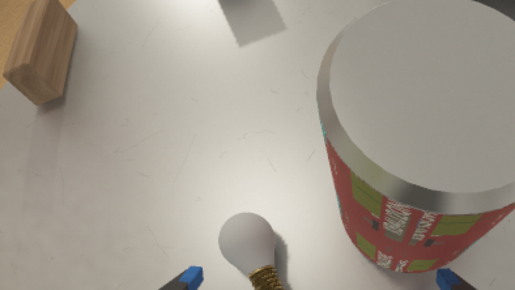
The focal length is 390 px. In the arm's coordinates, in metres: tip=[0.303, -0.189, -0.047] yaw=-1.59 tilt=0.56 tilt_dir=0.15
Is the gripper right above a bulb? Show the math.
Bulb: at (252, 252)
Going straight down, the gripper lands at: (325, 284)
Error right in the picture ≈ -0.031 m
Error up in the picture ≈ 0.011 m
Picture right, in the arm's axes = (cos(yaw), sin(yaw)) = (cos(-1.59), sin(-1.59)) = (-0.019, -1.000)
Picture up, in the arm's axes = (-sin(yaw), cos(yaw)) = (1.000, -0.019)
Move = error right × picture right + error up × picture up = -0.031 × (-0.019, -1.000) + 0.011 × (1.000, -0.019) = (0.012, 0.031) m
Goal = tip + move = (0.303, -0.189) + (0.012, 0.031) = (0.315, -0.158) m
Distance to move = √(0.012² + 0.031²) = 0.033 m
Lined up (within 0.02 m)? 0.033 ≥ 0.02, so no
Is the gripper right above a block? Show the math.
Block: at (41, 50)
Going straight down, the gripper lands at: (325, 284)
Error right in the picture ≈ -0.212 m
Error up in the picture ≈ 0.150 m
Picture right, in the arm's axes = (cos(yaw), sin(yaw)) = (cos(-1.59), sin(-1.59)) = (-0.019, -1.000)
Picture up, in the arm's axes = (-sin(yaw), cos(yaw)) = (1.000, -0.019)
Move = error right × picture right + error up × picture up = -0.212 × (-0.019, -1.000) + 0.150 × (1.000, -0.019) = (0.154, 0.209) m
Goal = tip + move = (0.303, -0.189) + (0.154, 0.209) = (0.457, 0.020) m
Distance to move = √(0.154² + 0.209²) = 0.260 m
Lined up (within 0.02 m)? 0.260 ≥ 0.02, so no
